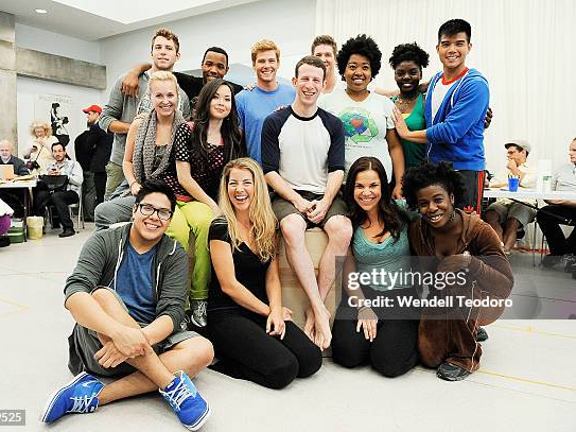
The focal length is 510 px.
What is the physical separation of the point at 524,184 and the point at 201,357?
187 inches

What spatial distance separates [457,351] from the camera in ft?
8.23

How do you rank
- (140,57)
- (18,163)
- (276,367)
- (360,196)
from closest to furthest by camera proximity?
(276,367) < (360,196) < (18,163) < (140,57)

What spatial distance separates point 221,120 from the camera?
9.48ft

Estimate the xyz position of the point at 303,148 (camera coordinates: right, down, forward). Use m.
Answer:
(0.09, -0.37, 2.72)

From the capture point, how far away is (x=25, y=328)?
2982 mm

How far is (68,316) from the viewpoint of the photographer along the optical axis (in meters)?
3.26

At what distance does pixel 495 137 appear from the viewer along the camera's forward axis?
655 cm

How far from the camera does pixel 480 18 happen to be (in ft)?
21.7

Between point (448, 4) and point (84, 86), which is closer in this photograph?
point (448, 4)

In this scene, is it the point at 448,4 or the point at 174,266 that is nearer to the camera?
the point at 174,266

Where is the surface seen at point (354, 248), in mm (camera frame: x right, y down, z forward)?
(347, 171, 2633)

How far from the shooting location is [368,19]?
745 cm

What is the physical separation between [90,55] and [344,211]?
9.85 metres

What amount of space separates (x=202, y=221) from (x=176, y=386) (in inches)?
38.0

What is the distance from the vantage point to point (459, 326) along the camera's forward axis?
244cm

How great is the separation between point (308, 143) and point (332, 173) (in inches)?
8.2

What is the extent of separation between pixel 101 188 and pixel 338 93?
13.4 ft

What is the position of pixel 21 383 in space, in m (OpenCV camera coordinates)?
(-1.18, 0.74, 2.21)

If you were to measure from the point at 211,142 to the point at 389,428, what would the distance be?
1.75 m

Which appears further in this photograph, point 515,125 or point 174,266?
point 515,125

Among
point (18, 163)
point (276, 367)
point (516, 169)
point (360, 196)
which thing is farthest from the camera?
point (18, 163)

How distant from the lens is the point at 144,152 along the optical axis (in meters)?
2.94
